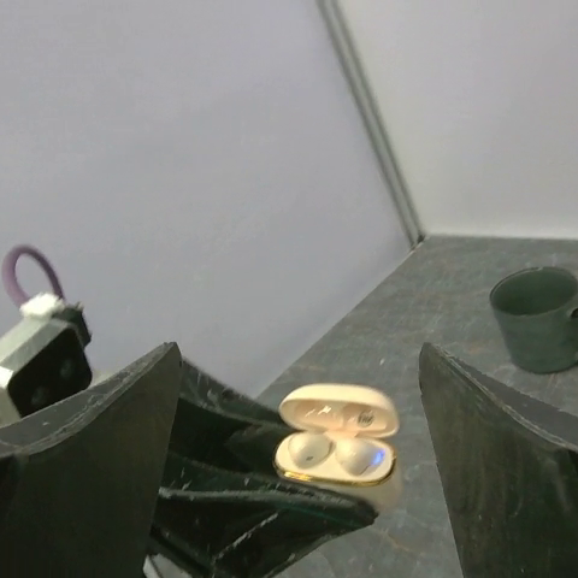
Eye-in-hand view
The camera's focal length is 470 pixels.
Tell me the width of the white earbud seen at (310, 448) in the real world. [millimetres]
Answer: 17 mm
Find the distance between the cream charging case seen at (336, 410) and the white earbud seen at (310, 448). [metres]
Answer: 0.020 m
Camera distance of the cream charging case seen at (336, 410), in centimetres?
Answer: 20.2 cm
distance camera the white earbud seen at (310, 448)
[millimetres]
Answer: 199 mm
